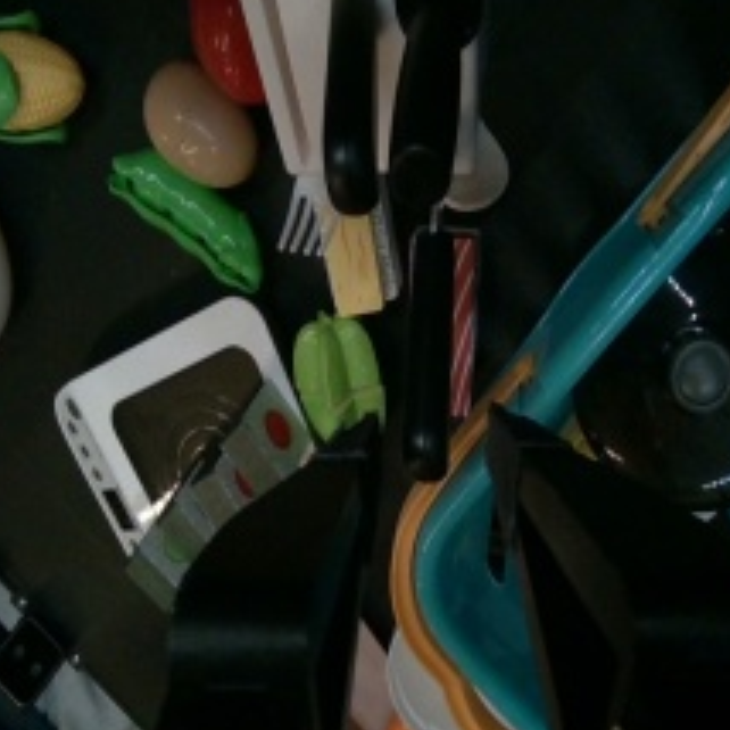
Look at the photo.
From the lens, the spot at pixel 189,83 is about 26 centimeters away.
The camera sees the spot at pixel 110,230 at a depth of 33 centimeters.
By my estimate, the spot at pixel 90,100 is 31 centimeters from the camera.
Between the spot at pixel 202,670 and the spot at pixel 52,230, the lens is nearest to the spot at pixel 202,670.
The camera sees the spot at pixel 39,298 at a depth of 36 centimeters.
